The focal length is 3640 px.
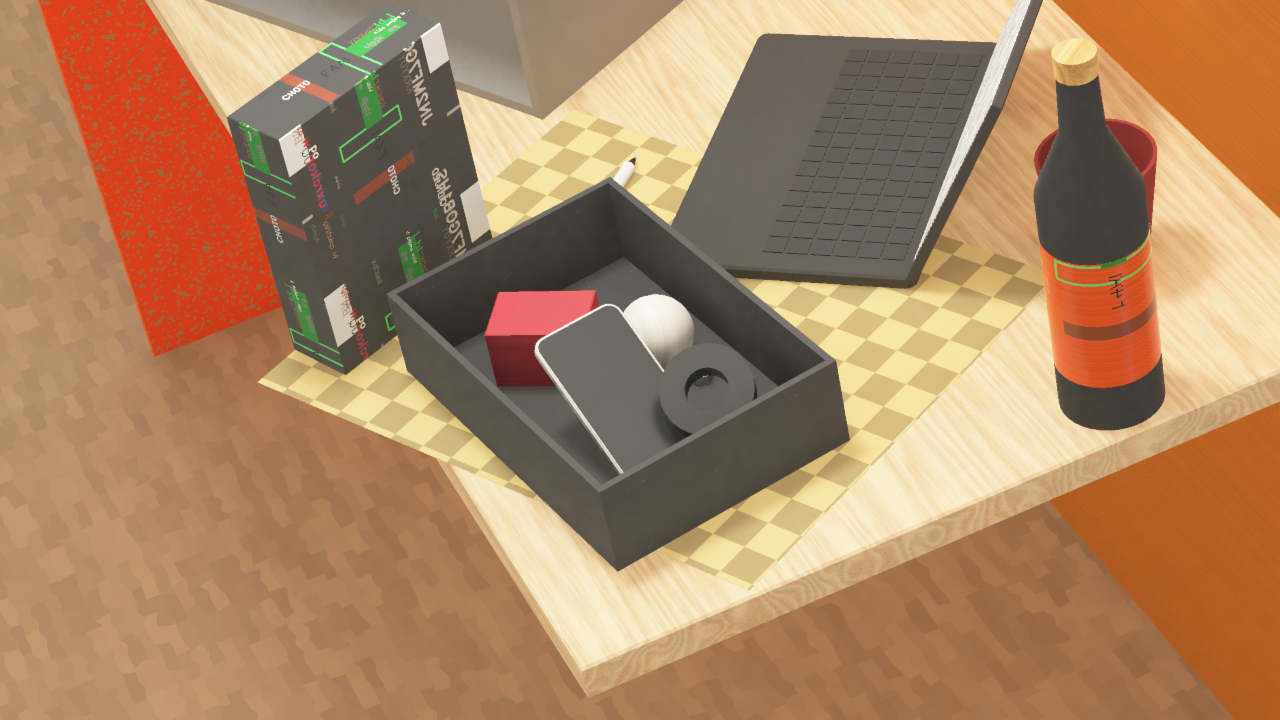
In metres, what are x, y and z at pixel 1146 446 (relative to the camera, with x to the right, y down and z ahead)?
(0.358, 0.061, 2.569)

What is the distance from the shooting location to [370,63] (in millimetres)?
2669

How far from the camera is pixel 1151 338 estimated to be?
2.53 metres

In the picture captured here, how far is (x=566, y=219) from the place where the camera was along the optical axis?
9.035 ft

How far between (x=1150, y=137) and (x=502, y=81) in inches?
23.77

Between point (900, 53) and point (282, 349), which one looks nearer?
point (900, 53)

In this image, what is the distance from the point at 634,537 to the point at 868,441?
0.19 m

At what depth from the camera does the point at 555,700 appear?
3792 mm

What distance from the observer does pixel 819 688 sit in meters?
3.74

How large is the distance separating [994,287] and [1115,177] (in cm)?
27.9

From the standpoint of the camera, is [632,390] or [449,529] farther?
[449,529]

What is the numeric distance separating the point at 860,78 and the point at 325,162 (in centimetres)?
49.0

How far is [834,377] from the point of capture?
2561 mm

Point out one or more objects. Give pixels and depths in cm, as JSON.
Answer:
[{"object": "bottle", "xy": [1096, 259], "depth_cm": 246.5}]

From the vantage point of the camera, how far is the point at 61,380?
435.1cm

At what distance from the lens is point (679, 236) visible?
2.69 metres

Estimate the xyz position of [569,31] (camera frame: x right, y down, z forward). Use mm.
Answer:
(-57, -267, 2960)

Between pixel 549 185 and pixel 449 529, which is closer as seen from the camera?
pixel 549 185
